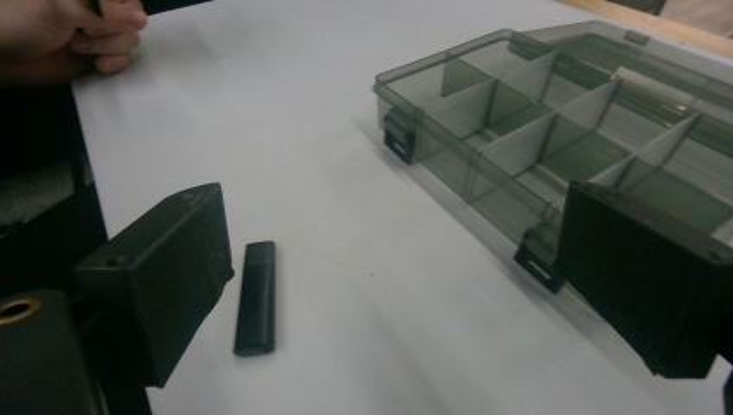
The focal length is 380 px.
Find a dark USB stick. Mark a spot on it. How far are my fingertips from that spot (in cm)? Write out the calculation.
Where the fingertips would meet: pixel (395, 229), depth: about 11.2 cm
Dark USB stick: pixel (254, 322), depth: about 17.4 cm
Forward = object depth - fingertip depth = 17.4 - 11.2 = 6.2 cm
Right of the fingertips: about -6.0 cm
Down from the fingertips: about 4.7 cm
Distance = sqrt(forward^2 + right^2 + down^2) = sqrt(6.2^2 + (-6.0)^2 + 4.7^2) = 9.8 cm
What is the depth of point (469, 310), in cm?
18.1
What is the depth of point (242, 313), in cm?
17.8
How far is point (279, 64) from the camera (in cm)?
35.7
